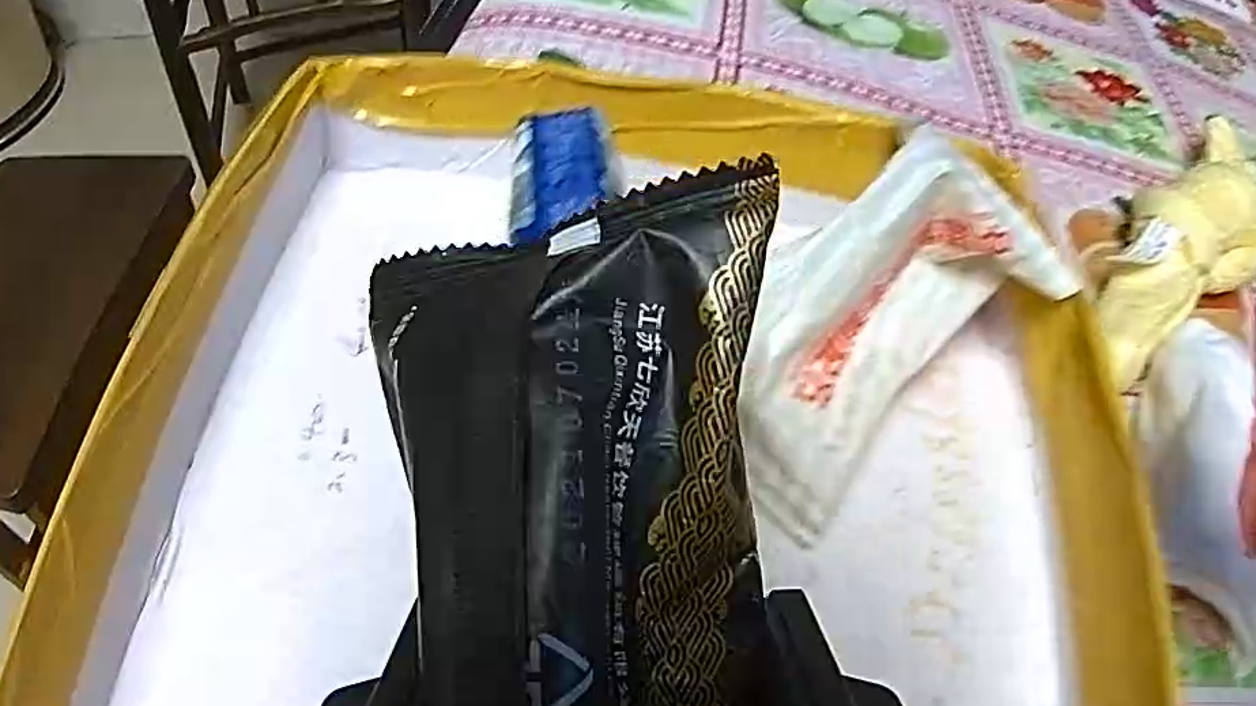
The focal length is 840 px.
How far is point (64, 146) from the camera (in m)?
1.413
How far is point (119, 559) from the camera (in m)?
0.162
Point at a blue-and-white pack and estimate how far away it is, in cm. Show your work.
Pixel: (561, 172)
Edge pixels: (512, 182), (617, 169)
Span in pixels = √((617 - 512)² + (182 - 169)²) = 106 px
Physical span ≈ 2.4 cm
Depth = focal length · physical span / span in pixels = 840 · 2.4 / 106 = 19.0 cm
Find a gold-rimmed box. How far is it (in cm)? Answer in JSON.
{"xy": [1126, 457], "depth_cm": 17.2}
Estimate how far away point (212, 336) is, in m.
0.201
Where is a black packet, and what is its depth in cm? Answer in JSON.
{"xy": [595, 539], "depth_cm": 9.5}
